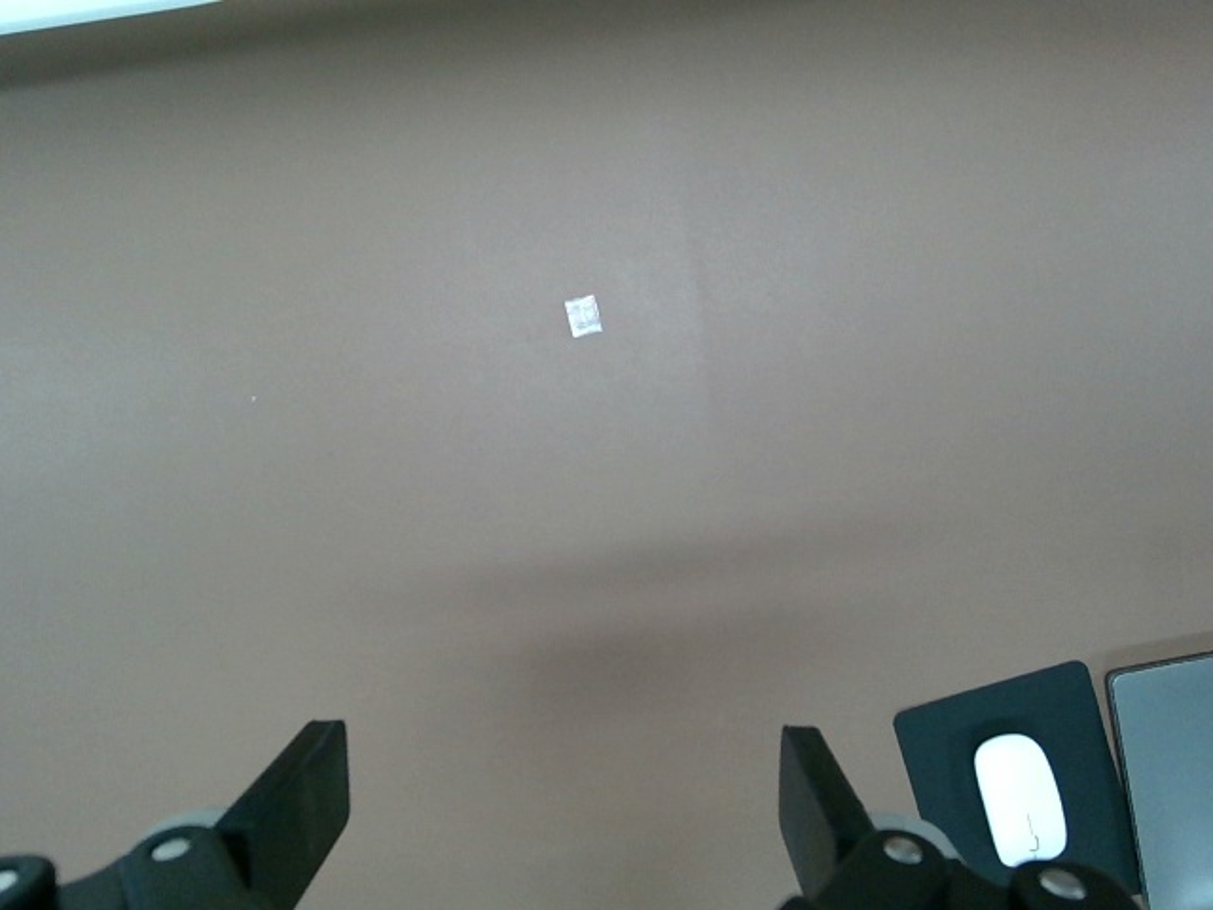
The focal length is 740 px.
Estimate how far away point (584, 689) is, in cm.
60.9
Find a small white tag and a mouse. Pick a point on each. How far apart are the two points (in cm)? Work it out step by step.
Small white tag: at (584, 315), depth ≈ 58.5 cm
Mouse: at (1022, 799), depth ≈ 58.6 cm
Offset in the image plane ≈ 52.4 cm
Depth offset = 58.6 - 58.5 = 0.1 cm
Total distance = √(offset in the image plane² + depth offset²) = √(52.4² + 0.1²) = 52.4 cm
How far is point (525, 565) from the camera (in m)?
0.60
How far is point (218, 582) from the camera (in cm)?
61.4
